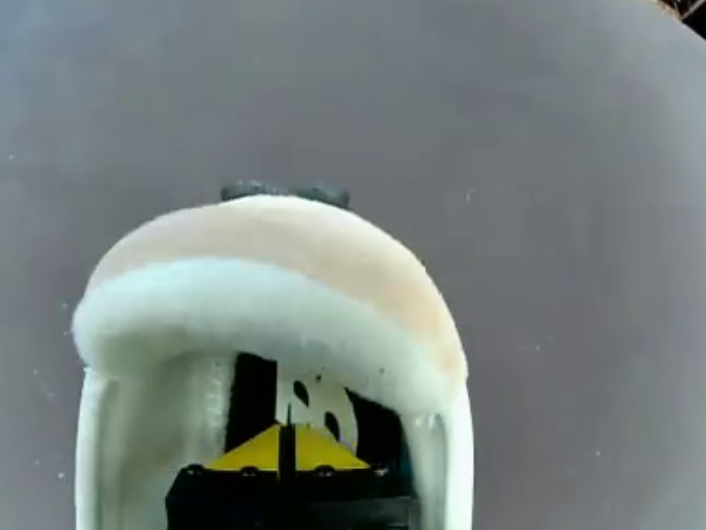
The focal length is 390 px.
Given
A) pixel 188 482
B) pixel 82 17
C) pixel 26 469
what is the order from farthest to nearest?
pixel 82 17, pixel 26 469, pixel 188 482

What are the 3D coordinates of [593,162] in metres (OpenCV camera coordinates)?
(0.134, -0.055, 0.182)

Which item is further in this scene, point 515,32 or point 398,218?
point 515,32

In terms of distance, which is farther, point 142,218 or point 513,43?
point 513,43

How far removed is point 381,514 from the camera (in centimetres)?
6.8

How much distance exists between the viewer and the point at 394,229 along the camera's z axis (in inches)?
6.35

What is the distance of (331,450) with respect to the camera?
0.290 ft

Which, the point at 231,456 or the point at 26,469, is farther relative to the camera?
the point at 26,469

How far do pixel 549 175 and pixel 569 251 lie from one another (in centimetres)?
3.8

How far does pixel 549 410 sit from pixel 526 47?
194 millimetres

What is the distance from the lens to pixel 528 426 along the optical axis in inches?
6.10

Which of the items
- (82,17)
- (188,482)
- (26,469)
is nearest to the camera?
(188,482)

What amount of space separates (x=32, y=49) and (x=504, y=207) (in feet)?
0.942

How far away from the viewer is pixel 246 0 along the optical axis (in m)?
0.175

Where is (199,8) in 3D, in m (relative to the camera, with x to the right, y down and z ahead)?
(-0.078, -0.143, 0.171)

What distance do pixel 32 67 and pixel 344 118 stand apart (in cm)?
19.3

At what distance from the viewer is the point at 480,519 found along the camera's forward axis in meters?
0.146

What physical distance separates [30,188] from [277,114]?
131 mm

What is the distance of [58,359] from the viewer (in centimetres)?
13.5

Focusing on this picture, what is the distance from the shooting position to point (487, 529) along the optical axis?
0.476ft

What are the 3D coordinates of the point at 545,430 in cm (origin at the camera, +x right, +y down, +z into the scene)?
(9.2, 7.4, 15.6)

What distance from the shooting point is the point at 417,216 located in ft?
0.537

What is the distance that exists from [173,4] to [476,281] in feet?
0.706
